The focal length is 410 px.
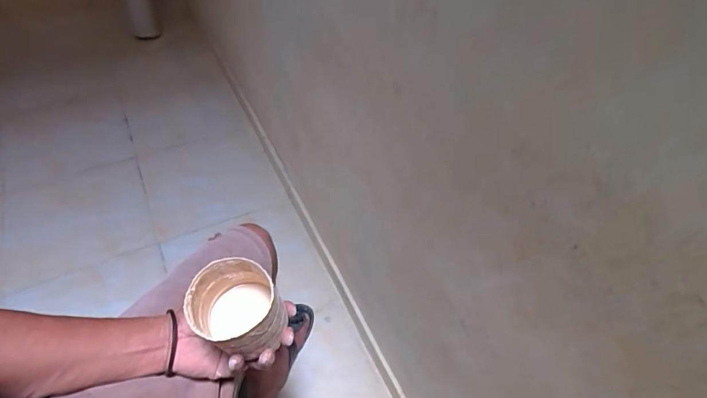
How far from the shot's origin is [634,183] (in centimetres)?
27.0

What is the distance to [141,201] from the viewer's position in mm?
1293

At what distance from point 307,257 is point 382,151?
0.693 meters

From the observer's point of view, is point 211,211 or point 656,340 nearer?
point 656,340

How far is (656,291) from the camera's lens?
0.935ft

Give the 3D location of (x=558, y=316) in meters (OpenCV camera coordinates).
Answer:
(0.195, 0.112, 0.389)

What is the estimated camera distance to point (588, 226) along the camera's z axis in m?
0.319

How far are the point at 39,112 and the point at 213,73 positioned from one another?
2.205 ft

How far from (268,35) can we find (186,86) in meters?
0.622

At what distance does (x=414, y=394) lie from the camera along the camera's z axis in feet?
2.811

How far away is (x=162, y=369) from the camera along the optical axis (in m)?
0.461

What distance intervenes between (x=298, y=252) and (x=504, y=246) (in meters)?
0.865

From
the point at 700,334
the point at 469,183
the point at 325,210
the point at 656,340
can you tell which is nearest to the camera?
the point at 700,334

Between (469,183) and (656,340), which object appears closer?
(656,340)

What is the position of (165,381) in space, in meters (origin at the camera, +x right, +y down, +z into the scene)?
(-0.213, 0.206, 0.463)

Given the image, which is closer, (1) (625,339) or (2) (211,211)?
(1) (625,339)

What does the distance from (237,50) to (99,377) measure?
4.088ft

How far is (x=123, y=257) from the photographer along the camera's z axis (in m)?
1.198

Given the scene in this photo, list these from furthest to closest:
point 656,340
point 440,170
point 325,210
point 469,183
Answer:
point 325,210 → point 440,170 → point 469,183 → point 656,340

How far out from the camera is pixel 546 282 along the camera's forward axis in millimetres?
390

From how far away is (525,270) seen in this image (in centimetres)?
41.0

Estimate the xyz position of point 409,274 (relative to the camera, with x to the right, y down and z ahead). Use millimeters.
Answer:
(92, 124, 672)

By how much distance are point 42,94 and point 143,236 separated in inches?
34.60
